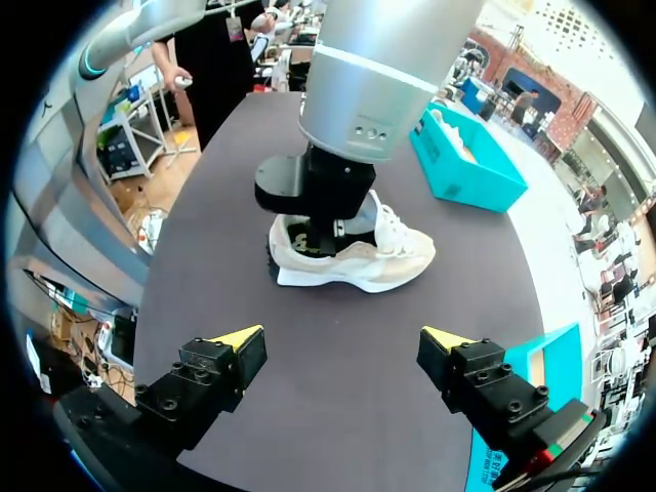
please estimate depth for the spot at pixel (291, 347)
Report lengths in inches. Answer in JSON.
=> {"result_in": 11.9}
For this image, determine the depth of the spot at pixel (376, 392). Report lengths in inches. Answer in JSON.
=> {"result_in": 11.3}
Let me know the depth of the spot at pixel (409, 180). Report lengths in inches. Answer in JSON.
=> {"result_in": 21.0}
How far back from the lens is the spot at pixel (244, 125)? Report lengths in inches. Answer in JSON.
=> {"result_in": 21.9}
